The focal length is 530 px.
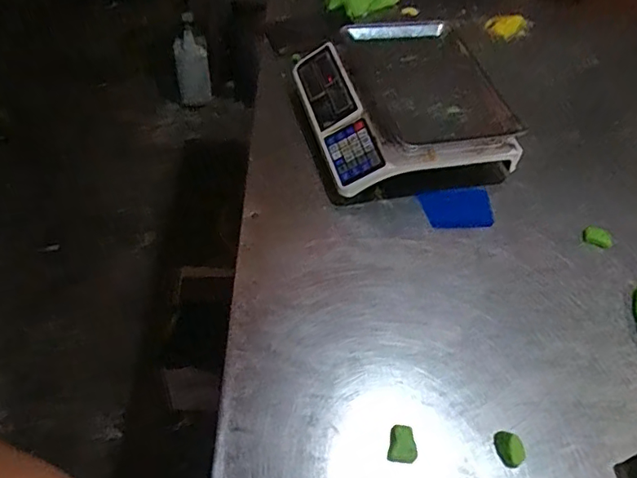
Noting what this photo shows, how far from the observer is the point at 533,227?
2.872ft

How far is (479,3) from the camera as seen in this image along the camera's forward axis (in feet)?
4.053

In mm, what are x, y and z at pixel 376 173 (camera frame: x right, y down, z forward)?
(90, -102, 826)

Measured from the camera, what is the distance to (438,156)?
84.0 cm

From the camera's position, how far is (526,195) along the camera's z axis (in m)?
0.911

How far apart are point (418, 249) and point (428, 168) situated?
13.1 centimetres

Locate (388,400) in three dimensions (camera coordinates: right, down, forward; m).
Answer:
(0.090, 0.208, 0.683)

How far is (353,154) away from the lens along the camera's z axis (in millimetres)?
851

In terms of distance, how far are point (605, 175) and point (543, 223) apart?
23.4 centimetres

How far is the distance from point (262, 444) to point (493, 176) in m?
0.571

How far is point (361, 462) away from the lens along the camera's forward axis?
63.9cm

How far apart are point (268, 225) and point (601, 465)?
552 mm

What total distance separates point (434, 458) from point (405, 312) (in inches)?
7.85

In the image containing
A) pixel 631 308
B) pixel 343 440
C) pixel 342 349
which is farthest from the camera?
pixel 631 308

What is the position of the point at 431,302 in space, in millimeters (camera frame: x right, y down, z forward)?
(166, 93, 782)

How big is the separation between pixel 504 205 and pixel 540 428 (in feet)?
1.203

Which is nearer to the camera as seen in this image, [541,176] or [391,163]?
[391,163]

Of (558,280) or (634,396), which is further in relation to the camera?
(558,280)

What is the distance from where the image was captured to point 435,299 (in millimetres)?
784

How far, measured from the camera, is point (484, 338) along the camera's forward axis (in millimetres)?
751

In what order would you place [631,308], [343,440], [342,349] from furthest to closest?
[631,308] → [342,349] → [343,440]

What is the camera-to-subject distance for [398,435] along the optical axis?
0.658 m

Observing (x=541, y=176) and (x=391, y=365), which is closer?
(x=391, y=365)
